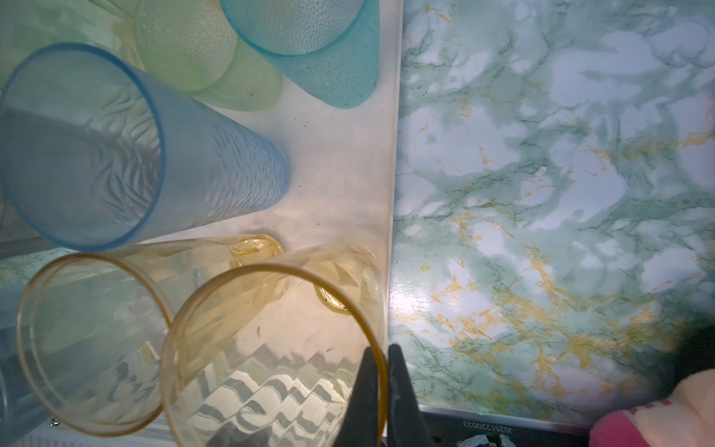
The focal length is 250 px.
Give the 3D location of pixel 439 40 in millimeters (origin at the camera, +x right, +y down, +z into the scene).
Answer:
(55, -146, 223)

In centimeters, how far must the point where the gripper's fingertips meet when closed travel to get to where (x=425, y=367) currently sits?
18.7

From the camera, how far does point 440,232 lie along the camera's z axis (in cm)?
23.7

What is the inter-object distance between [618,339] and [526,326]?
84 millimetres

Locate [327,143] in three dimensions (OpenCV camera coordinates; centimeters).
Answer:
(-4.6, -6.5, 23.6)

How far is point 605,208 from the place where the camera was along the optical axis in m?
0.22

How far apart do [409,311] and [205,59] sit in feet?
0.82

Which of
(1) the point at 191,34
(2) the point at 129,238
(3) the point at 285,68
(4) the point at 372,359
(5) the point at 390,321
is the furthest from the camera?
(5) the point at 390,321

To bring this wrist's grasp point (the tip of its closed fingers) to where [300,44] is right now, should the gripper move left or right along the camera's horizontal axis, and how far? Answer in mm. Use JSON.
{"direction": "left", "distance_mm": 36}

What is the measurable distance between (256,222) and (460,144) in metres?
0.21

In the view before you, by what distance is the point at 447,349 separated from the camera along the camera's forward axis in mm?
247

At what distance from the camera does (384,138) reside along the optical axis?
0.755 feet

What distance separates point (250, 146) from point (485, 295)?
234 mm

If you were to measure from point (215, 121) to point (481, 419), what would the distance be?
1.075ft

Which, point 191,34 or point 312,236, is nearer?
point 191,34

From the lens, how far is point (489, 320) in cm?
24.1

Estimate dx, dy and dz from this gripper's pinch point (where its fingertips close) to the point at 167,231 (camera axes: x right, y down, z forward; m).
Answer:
(-0.101, -0.043, 0.027)

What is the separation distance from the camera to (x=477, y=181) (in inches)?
9.08

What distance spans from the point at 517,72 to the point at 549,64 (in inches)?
1.07

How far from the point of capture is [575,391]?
0.24 meters

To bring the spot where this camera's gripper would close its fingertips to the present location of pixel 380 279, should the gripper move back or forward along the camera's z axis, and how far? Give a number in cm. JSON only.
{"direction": "forward", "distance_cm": 14.0}

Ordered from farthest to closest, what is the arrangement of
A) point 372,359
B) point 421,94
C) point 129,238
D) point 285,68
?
point 421,94, point 285,68, point 129,238, point 372,359

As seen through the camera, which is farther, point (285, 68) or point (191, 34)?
point (191, 34)

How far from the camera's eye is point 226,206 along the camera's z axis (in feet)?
0.52

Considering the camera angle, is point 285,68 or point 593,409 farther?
point 593,409

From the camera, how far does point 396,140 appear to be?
8.82 inches

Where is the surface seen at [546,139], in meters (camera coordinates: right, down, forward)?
(0.150, -0.064, 0.223)
